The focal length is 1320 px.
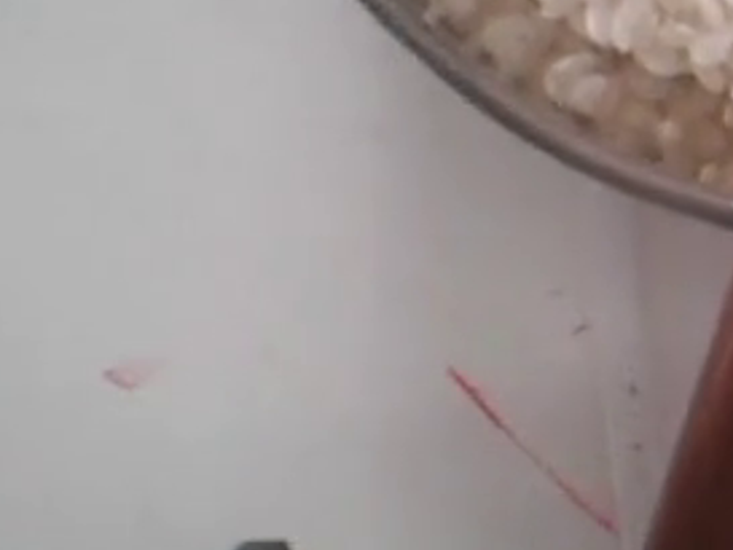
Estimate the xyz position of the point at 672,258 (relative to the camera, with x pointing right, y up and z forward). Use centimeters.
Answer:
(4.7, 0.3, 20.2)

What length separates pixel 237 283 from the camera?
0.211 m

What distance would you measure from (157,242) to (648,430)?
0.083 metres

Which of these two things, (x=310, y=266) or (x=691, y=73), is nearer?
(x=691, y=73)

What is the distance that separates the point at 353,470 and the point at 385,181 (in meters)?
0.048

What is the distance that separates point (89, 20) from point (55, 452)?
0.069 m

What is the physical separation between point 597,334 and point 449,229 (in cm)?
2.9

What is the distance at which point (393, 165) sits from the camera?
0.204 metres

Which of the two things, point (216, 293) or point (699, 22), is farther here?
point (216, 293)

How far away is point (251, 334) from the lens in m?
0.213

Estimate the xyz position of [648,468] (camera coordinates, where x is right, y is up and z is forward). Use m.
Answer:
(0.046, -0.031, 0.210)

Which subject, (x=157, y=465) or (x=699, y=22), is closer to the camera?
(x=699, y=22)

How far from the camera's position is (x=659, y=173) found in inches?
4.91

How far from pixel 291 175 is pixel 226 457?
0.048 meters

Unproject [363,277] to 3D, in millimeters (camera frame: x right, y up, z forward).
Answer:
(0, 0, 209)

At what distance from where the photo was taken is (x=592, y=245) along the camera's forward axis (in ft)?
0.665

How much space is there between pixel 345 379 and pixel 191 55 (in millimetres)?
54

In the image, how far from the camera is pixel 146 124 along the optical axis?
207mm

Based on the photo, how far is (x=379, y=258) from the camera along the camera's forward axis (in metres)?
0.208

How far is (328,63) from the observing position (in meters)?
0.202

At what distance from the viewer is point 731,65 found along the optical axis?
0.456ft
